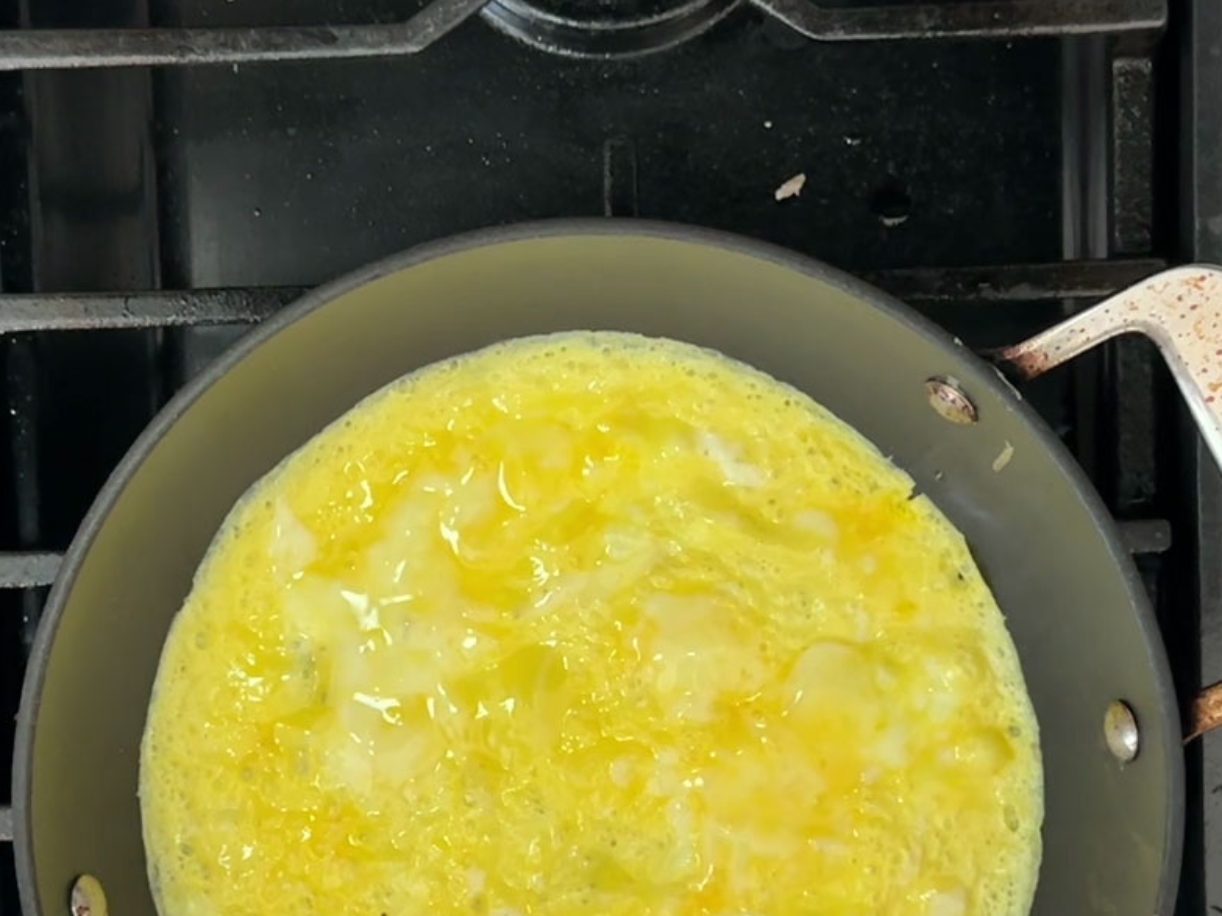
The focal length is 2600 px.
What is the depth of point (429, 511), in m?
0.774
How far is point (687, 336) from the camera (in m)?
0.773
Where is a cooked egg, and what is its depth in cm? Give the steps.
Pixel: (592, 776)
Edge pixels: (150, 865), (1023, 685)
Size in the image = sqrt((1023 - 150)^2 + (865 - 685)^2) = 891 px
Physical size: about 26.6 cm
Distance = focal length * physical size / size in the image = 2600 * 26.6 / 891 = 77.6 cm
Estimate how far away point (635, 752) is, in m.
0.773
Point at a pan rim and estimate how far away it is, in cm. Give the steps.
Pixel: (355, 287)
Edge pixels: (22, 890), (1155, 620)
Size in the image = sqrt((1155 - 22)^2 + (890 - 620)^2) = 1165 px
Physical size: about 31.4 cm
Distance = focal length * physical size / size in the image = 2600 * 31.4 / 1165 = 70.1 cm
